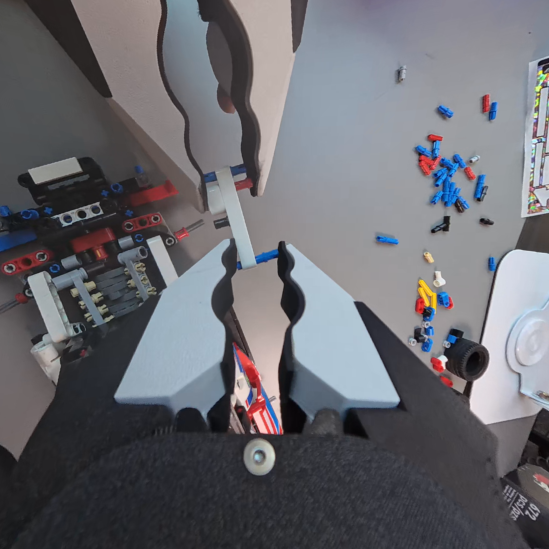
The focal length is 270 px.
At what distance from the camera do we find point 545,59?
284mm

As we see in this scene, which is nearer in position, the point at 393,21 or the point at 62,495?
the point at 62,495

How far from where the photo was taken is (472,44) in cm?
26.2

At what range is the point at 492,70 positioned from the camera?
27.6 cm

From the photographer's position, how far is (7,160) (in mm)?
151

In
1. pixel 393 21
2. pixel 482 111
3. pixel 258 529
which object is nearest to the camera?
pixel 258 529

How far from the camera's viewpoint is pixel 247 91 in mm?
106

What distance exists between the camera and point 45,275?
0.462 ft

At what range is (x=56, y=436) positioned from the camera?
54 mm

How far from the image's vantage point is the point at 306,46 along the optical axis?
20.5cm

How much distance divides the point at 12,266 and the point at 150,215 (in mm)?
78

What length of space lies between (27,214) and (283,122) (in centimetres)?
18.1

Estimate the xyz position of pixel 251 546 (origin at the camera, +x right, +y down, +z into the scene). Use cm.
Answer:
(-0.4, 4.0, 4.0)

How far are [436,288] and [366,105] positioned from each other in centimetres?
19.8

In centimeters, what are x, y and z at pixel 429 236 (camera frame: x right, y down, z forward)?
(15.8, -4.0, 28.4)

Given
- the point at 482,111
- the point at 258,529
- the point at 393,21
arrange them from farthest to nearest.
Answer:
the point at 482,111
the point at 393,21
the point at 258,529

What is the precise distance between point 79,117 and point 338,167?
191 mm

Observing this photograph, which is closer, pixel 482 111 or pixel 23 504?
pixel 23 504

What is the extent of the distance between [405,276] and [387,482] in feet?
0.853

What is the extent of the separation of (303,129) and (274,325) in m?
0.165

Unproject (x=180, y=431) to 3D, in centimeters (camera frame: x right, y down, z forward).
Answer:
(-2.0, 3.3, 5.7)

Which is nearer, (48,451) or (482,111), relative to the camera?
(48,451)

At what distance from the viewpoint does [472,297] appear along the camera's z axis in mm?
323
